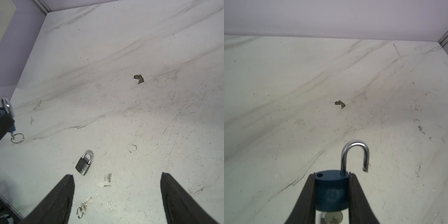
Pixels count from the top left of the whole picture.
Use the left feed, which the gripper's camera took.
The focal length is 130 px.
The distance from the fingertips to the spare key at column 84, row 206 is 28.0 cm.
Aligning the TCP with the grey padlock at column 83, row 164 requires a shift to the left.
Along the camera's viewing axis, the grey padlock at column 83, row 164 is 31.9 cm out.
